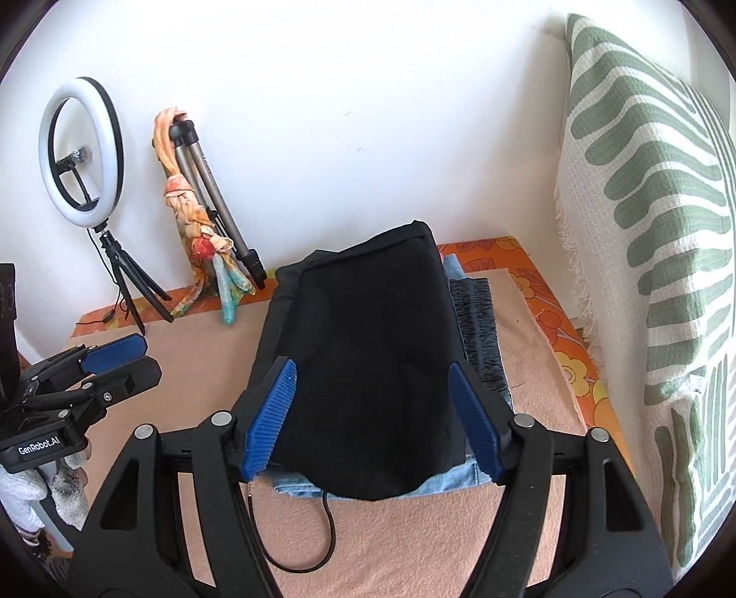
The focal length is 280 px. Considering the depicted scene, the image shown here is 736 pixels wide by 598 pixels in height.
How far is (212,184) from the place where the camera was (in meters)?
0.328

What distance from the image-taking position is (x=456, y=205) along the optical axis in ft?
1.373

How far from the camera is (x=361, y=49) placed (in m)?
0.255

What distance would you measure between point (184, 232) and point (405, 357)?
0.316 metres

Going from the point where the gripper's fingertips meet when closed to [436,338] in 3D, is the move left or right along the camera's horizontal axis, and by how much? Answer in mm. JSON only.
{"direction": "right", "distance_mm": 48}

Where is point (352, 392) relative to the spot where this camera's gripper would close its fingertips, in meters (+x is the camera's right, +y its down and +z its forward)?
(-0.015, 0.045, 0.088)

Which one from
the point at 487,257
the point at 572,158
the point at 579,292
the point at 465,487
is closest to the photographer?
the point at 465,487

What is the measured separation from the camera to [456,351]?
19.1 cm

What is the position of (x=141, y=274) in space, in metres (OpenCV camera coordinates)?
(-0.419, -0.029, 0.399)

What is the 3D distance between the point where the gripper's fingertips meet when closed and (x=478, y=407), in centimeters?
5.6

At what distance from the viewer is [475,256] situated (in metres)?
0.443

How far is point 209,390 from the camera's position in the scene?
31.7 cm

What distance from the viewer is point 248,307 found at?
1.375 ft

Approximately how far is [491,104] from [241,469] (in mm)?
440

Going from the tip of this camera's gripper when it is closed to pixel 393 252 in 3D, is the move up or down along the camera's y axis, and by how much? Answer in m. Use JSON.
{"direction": "up", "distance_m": 0.076}

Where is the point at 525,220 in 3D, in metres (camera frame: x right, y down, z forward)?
(0.273, -0.123, 0.433)

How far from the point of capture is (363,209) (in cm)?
41.8

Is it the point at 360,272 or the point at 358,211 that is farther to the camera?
the point at 358,211

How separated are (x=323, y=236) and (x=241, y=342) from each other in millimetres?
208

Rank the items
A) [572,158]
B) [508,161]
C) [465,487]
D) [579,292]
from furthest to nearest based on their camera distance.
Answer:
[508,161] → [579,292] → [572,158] → [465,487]

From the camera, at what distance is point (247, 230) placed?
426 mm

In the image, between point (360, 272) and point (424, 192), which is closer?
point (360, 272)

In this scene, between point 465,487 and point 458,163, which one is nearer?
point 465,487

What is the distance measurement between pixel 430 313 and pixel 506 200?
30.9 cm

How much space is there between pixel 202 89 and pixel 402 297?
37.6 cm

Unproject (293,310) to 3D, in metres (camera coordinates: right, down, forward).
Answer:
(-0.088, 0.022, 0.321)

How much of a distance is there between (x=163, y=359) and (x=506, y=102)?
0.650 meters
